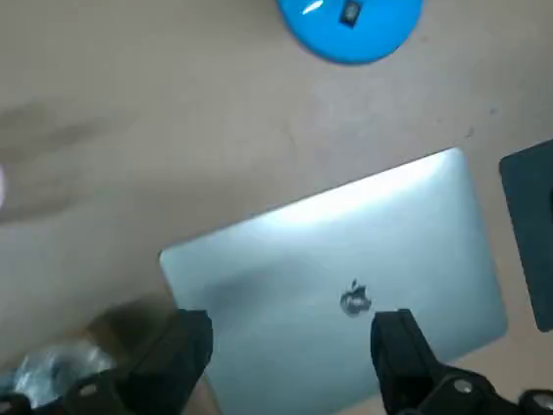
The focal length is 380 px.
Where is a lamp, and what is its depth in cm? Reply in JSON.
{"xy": [347, 3], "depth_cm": 31.4}
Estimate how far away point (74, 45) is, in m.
0.308
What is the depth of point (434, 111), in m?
0.377
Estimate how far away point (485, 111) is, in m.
0.389
